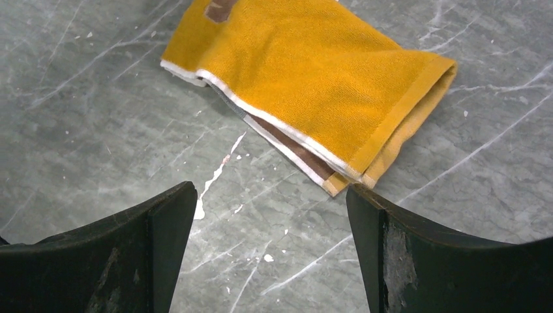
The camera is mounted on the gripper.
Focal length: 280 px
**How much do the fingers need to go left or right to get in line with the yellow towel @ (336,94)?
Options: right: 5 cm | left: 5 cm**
right: 5 cm

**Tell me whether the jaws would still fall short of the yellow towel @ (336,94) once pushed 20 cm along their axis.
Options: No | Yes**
No

